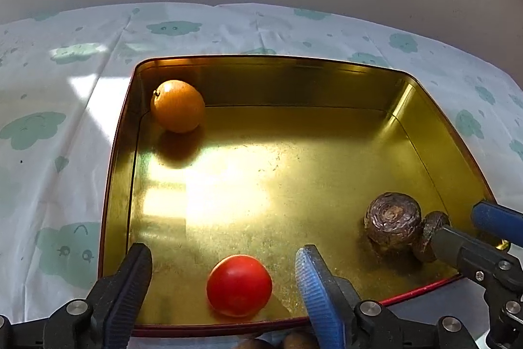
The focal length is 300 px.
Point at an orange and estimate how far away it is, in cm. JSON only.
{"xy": [177, 106], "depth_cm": 20.1}
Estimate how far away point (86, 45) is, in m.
0.30
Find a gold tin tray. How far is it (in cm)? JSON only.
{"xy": [318, 77], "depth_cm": 22.4}
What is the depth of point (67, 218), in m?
0.17
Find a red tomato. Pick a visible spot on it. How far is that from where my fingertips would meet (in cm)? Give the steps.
Where the fingertips would meet: pixel (222, 248), depth ≈ 13.1 cm
Red tomato: pixel (239, 284), depth ≈ 12.9 cm
Ahead = object depth - fingertip depth = 12.9 - 13.1 = -0.2 cm
Right of the fingertips ≈ 0.8 cm
Down from the fingertips ≈ 1.7 cm
Total distance = √(ahead² + right² + down²) = √((-0.2)² + 0.8² + 1.7²) = 1.9 cm
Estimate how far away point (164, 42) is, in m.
0.31
